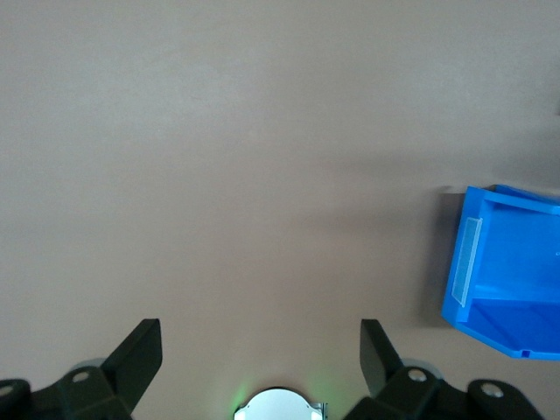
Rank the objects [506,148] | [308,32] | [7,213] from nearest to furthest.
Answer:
1. [308,32]
2. [506,148]
3. [7,213]

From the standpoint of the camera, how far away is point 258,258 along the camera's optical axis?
636 mm

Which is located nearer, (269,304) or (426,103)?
(426,103)

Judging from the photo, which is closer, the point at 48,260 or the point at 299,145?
the point at 299,145

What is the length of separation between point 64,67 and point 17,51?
0.076 m

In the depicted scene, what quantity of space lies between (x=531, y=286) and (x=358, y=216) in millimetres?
364

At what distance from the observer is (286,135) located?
1.888ft

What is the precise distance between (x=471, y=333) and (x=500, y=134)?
34.2 cm

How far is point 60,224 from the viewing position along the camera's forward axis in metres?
0.629

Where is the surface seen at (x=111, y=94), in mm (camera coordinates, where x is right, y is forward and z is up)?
(-287, 566, 201)

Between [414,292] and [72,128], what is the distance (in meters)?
0.688

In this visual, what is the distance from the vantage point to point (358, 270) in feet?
2.092

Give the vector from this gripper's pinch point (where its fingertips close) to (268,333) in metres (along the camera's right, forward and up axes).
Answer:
(-0.019, 0.514, -0.178)

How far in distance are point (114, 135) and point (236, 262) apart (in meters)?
0.311

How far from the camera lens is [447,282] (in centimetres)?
62.5

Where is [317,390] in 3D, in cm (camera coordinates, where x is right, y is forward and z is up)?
(7.3, 71.2, -37.4)

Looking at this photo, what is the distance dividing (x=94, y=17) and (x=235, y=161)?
316 mm

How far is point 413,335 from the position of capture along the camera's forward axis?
0.671 metres

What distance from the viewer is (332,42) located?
0.535 metres

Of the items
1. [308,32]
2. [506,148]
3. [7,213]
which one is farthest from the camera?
[7,213]

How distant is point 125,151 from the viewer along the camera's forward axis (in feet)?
1.936

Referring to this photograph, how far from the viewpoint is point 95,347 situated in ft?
2.294

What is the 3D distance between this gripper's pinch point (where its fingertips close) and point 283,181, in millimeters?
448

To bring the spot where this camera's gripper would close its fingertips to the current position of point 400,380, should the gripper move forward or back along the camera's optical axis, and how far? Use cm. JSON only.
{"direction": "back", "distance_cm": 6.1}

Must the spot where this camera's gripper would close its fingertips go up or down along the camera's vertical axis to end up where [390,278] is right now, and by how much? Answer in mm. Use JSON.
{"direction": "down", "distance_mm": 61}

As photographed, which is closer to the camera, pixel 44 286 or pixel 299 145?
pixel 299 145

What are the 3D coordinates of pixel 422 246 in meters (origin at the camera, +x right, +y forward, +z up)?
(0.256, 0.621, -0.060)
